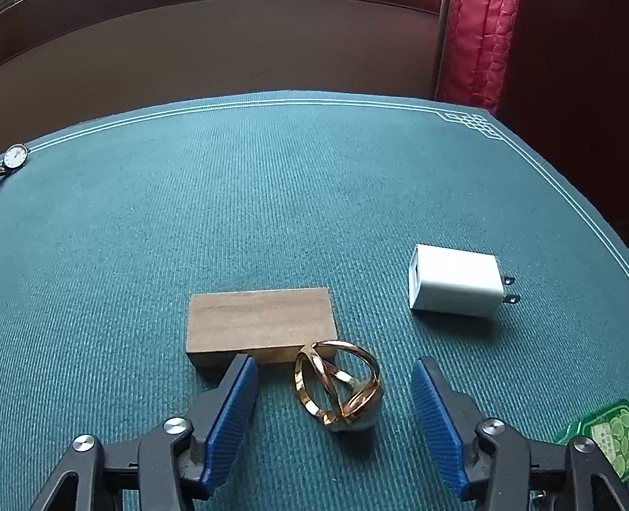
viewer distance to the spot at pixel (428, 377): 3.9 inches
lens-to-spot at pixel (74, 393) distance: 4.2 inches
the spot at pixel (548, 418) camera distance: 4.4 inches
nearest pick (the spot at pixel (606, 275), the spot at pixel (476, 140)): the spot at pixel (606, 275)
viewer distance to the spot at pixel (272, 347): 4.7 inches
